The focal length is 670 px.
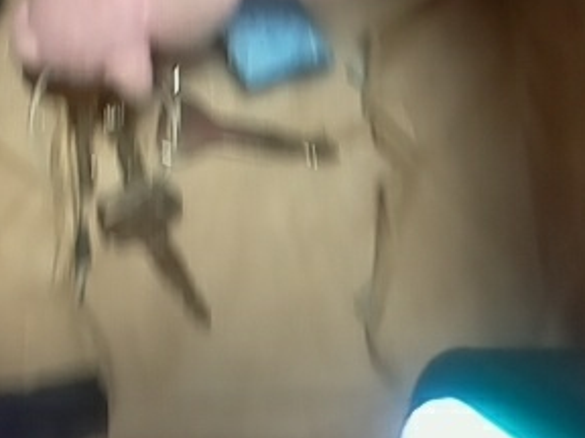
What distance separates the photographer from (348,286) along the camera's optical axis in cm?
24.1

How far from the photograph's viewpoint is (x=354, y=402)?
0.242 metres

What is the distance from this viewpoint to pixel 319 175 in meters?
0.238

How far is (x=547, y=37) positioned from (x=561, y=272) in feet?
0.253

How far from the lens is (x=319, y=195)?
0.781 ft

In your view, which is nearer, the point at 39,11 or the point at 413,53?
the point at 39,11

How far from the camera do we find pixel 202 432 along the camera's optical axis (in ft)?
0.760

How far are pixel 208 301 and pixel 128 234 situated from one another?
0.116 feet

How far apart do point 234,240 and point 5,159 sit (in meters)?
0.084

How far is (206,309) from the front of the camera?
231mm

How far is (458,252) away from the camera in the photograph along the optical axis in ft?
0.812

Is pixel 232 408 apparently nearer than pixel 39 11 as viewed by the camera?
No

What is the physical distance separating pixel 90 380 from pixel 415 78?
0.151m

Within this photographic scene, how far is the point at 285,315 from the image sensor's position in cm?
23.7

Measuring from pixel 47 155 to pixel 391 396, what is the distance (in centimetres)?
14.4

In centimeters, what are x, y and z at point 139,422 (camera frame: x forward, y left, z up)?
(22.7, 5.1, -7.0)

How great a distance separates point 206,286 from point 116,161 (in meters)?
0.053

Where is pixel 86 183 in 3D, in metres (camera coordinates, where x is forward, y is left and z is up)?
(0.221, 0.068, 0.012)

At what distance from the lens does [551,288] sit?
0.815 feet

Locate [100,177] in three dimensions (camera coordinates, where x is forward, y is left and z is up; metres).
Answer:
(0.222, 0.064, 0.014)
